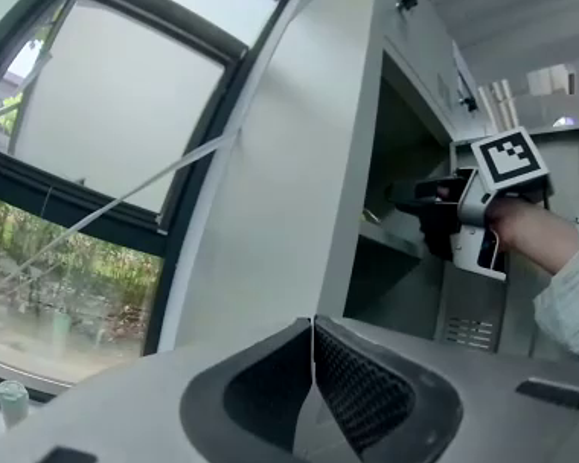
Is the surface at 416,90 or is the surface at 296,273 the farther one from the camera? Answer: The farther one is the surface at 416,90.
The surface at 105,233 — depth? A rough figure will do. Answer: The surface at 105,233 sits about 62 cm away.
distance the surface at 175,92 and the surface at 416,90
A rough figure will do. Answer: Approximately 86 cm.
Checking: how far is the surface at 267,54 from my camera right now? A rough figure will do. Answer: That's 71 cm.
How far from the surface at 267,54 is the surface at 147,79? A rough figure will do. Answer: Roughly 47 cm in a straight line.
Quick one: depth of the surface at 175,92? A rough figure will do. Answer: Close to 75 cm.
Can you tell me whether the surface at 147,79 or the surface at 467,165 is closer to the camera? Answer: the surface at 467,165
